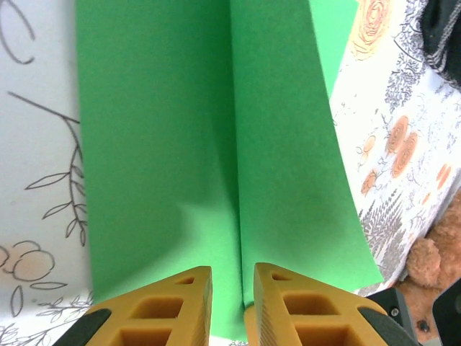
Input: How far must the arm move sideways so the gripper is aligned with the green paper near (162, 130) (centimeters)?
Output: left 2.0cm
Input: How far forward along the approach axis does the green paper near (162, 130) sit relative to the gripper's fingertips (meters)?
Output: 0.008m
